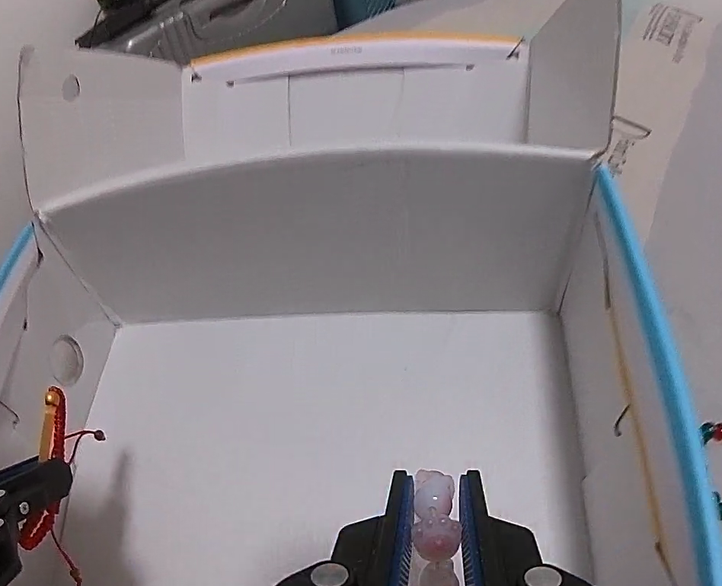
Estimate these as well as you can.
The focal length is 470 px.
**Question:** Am I right that the spot at pixel (599,490) is closer to the camera than the spot at pixel (442,416), or not?
**Answer:** Yep.

**Question:** How far from the camera would you say the open white cardboard box at (314,234) is?
**Answer:** 262 mm.

**Question:** I need to know if the gold bar bead at (48,425) is closer than 100 mm to the camera.
**Answer:** Nope.

**Question:** Which one is more distant from the lens: the spot at pixel (232,148) or the spot at pixel (704,425)?
**Answer:** The spot at pixel (232,148).

**Question:** Measure how far the gold bar bead at (48,425) and the spot at pixel (599,490) are from each other.
**Answer:** 262 mm.

**Question:** what depth is the spot at pixel (151,415) at
**Answer:** 284 mm.

**Question:** i need the depth for the spot at pixel (535,326)
**Answer:** 280 mm.

**Question:** What's the 3D distance the spot at pixel (442,416) to the open white cardboard box at (314,234)?
**Answer:** 124 mm.

